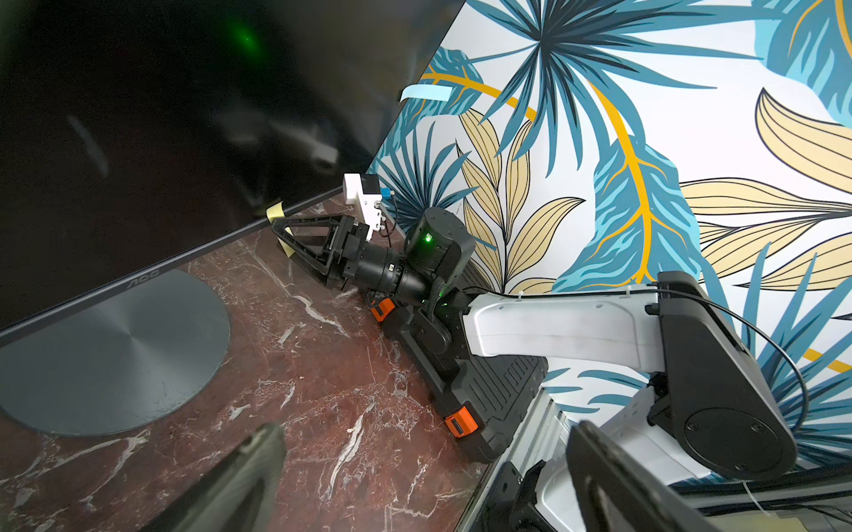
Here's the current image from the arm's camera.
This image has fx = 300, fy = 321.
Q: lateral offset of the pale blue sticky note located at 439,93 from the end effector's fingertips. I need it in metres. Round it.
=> Maybe 0.02 m right.
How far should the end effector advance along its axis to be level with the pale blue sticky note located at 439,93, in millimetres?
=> I'd say 385 mm.
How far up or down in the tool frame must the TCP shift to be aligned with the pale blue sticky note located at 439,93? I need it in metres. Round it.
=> The gripper should go 0.10 m up.
